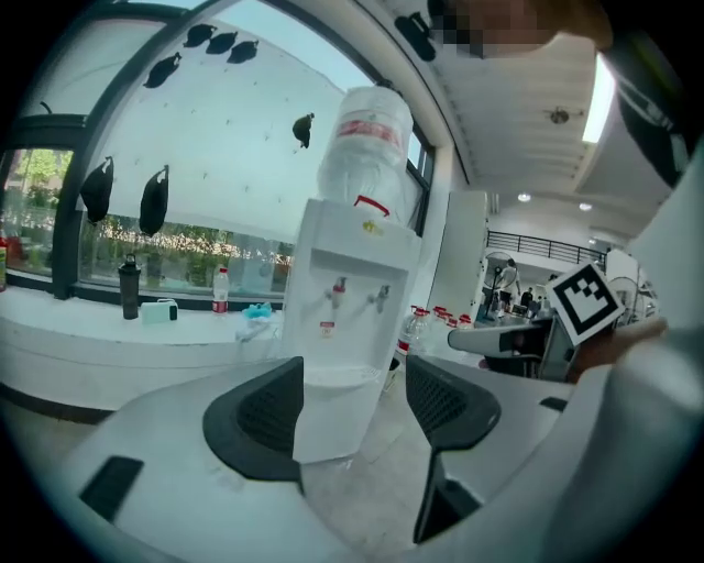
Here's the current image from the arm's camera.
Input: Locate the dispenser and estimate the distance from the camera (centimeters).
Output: [352, 298], 39cm
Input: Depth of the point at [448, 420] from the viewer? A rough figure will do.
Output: The point at [448, 420] appears at a camera distance of 5cm.
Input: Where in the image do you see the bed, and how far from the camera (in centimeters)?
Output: I can't tell, because I don't see any bed.
